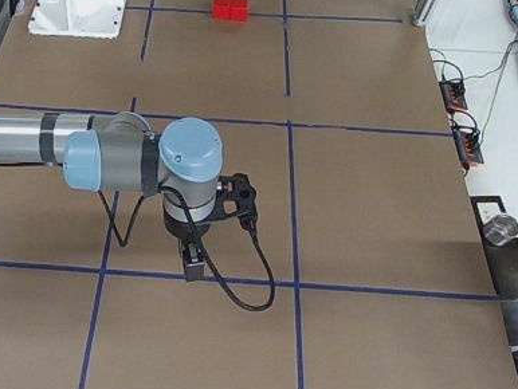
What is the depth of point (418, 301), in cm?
98.8
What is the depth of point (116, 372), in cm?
91.6
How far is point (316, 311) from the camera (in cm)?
97.8
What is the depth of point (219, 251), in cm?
103.9
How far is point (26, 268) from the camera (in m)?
1.03
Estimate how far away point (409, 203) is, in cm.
111.5
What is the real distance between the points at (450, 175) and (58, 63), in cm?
103.2
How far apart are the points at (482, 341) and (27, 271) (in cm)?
90.7
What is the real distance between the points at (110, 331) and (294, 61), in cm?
83.4
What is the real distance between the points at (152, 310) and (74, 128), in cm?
44.9
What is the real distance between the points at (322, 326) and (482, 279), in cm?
35.4
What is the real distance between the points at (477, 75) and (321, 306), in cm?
91.5
